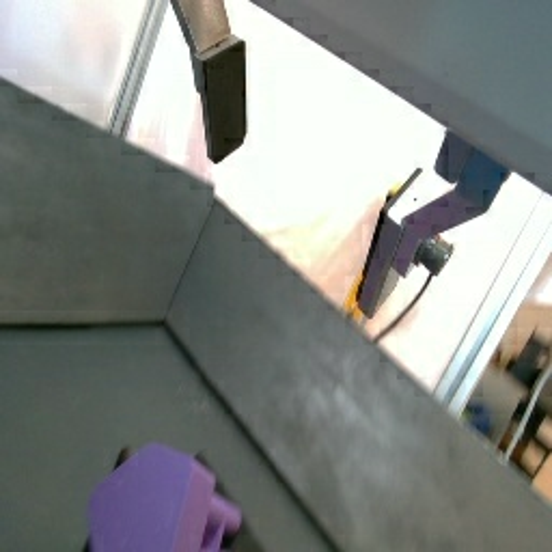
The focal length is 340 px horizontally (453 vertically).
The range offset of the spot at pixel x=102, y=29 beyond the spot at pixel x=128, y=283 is 0.40 metres.
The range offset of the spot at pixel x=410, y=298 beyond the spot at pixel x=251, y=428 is 0.13 metres.
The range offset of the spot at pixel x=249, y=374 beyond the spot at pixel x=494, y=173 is 0.40 metres.
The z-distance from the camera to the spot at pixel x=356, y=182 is 0.61 metres.
